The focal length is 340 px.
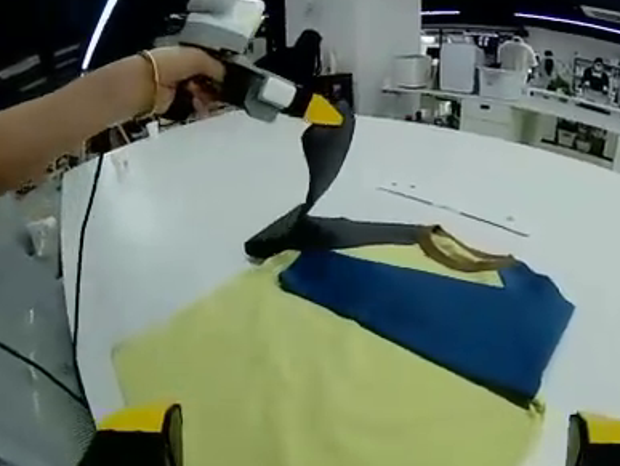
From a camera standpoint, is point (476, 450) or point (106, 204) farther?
point (106, 204)

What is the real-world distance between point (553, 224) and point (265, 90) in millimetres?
481

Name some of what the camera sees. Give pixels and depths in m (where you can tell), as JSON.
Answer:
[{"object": "garment", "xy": [369, 391], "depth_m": 0.252}, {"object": "brownish collar", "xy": [457, 253], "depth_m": 0.400}, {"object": "cable", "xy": [79, 263]}, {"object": "dark blue panel", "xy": [441, 309], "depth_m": 0.317}, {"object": "black sleeve", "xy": [314, 173]}]

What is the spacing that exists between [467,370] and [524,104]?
2.412 m

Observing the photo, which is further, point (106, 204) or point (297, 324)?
point (106, 204)

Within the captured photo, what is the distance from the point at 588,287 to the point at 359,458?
13.60 inches

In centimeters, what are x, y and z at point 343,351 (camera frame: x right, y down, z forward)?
(2.9, 10.8, 29.4)

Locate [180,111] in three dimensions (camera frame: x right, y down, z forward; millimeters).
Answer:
(-120, -109, 276)

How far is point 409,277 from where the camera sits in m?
0.372

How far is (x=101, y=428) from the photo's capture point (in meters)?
0.076

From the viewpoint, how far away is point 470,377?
9.57 inches

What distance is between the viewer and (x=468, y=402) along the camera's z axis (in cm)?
22.3

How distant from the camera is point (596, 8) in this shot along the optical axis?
3.145 m

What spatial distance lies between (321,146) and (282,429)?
254mm

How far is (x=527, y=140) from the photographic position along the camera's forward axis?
2349 mm

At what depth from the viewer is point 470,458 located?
0.590 feet

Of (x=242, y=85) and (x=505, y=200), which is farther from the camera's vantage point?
(x=505, y=200)

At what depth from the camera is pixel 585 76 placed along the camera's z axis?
370.9 cm
